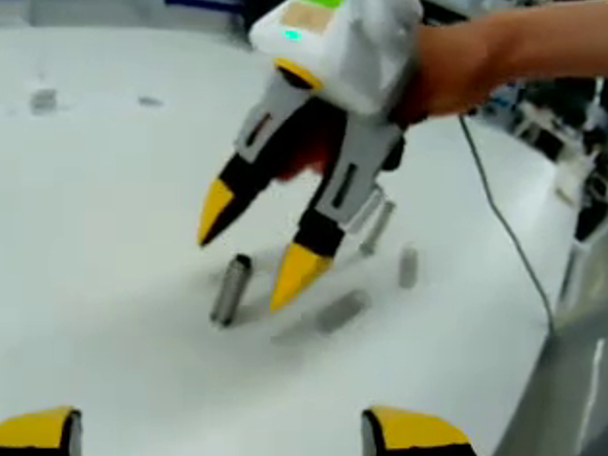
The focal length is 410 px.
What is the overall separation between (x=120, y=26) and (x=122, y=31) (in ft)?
0.35

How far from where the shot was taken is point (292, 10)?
17.3cm

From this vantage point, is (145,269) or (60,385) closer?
(60,385)

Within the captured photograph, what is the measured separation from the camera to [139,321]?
9.87 inches

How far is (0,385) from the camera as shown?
0.17 meters

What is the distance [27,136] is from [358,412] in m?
0.43

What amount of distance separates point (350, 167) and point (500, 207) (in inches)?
24.07

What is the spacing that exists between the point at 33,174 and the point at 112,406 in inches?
9.95

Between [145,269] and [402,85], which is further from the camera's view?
[145,269]

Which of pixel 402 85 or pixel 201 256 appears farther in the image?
pixel 201 256

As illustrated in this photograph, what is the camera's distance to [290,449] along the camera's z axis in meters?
0.22

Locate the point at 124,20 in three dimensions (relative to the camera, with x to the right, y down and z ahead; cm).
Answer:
(-49.3, -60.9, 99.4)

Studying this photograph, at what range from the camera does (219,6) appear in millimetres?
2367

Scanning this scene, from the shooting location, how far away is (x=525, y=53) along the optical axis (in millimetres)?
250

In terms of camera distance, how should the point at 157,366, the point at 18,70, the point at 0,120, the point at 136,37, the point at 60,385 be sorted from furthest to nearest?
1. the point at 136,37
2. the point at 18,70
3. the point at 0,120
4. the point at 157,366
5. the point at 60,385

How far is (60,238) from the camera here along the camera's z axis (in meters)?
0.28

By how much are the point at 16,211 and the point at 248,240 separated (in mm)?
208

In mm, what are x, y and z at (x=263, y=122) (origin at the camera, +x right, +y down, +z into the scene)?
(-24, -67, 253)

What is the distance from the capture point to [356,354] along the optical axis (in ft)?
0.99

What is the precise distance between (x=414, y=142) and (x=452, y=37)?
643 mm

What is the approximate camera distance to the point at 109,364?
216mm

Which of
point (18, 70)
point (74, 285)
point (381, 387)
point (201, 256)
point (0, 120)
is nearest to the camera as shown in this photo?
point (74, 285)

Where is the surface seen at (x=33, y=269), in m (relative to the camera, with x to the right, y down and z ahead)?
(-0.190, 0.031, 0.245)
